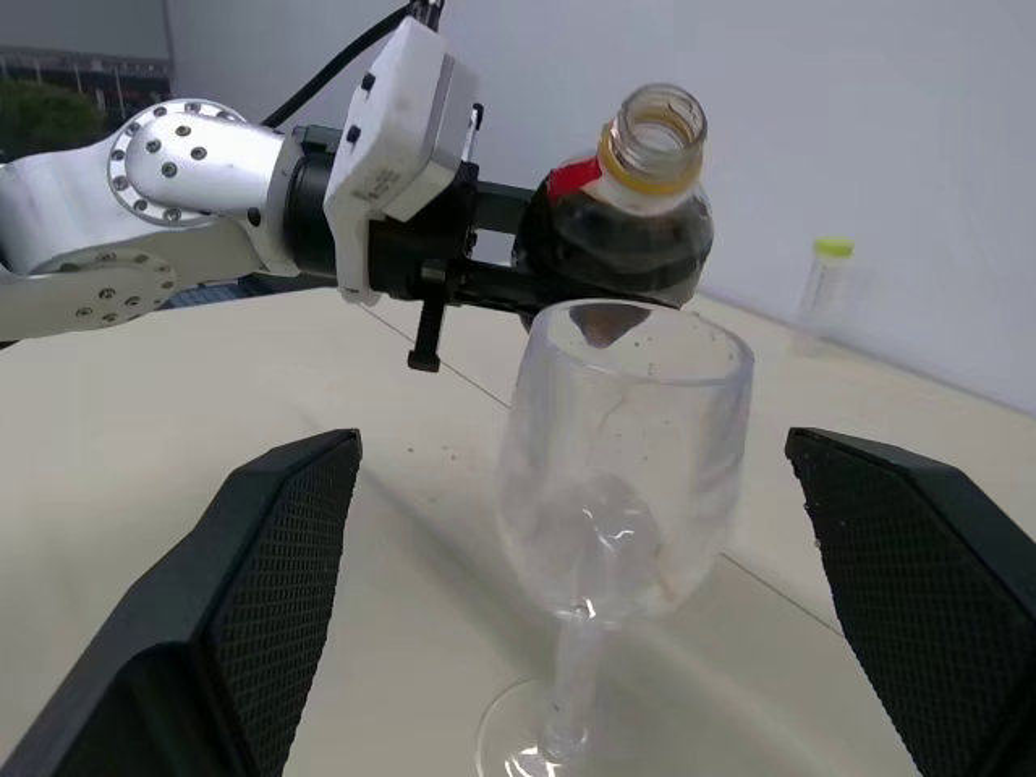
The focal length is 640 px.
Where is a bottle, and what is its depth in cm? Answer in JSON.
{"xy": [617, 219], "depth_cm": 20.3}
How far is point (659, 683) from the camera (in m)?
0.270
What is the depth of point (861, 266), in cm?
60.5
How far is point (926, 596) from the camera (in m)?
0.070
